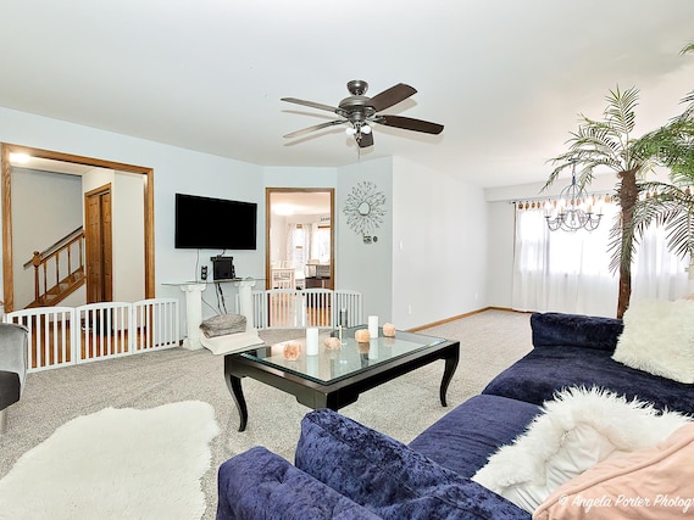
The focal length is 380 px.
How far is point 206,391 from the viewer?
302 cm

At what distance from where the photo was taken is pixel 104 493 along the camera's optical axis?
1718 mm

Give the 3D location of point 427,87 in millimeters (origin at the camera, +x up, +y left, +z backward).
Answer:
(1318, -613, -2867)

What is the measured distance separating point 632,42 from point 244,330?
4356 mm

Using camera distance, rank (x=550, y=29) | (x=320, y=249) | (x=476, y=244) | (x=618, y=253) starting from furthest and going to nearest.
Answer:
(x=320, y=249), (x=476, y=244), (x=618, y=253), (x=550, y=29)

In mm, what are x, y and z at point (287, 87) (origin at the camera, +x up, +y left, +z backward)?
(1325, 458, -2880)

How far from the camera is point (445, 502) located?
0.67 m

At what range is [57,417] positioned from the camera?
8.29ft

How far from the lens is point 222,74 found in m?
2.69

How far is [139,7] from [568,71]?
2696 mm

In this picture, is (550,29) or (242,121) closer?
(550,29)

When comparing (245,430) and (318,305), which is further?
(318,305)

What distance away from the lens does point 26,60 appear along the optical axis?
2.53 meters

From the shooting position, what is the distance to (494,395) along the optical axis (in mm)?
1977

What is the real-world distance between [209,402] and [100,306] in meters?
1.92

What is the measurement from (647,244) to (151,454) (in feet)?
22.0

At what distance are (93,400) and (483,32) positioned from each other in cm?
363

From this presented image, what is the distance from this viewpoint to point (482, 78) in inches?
108

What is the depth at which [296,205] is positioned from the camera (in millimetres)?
10232

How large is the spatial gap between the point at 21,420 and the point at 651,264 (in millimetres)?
7406

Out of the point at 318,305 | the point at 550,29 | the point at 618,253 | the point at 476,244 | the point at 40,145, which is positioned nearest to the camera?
the point at 550,29

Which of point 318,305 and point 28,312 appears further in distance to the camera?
point 318,305

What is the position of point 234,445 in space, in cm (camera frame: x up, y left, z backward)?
(-109, 66, -220)
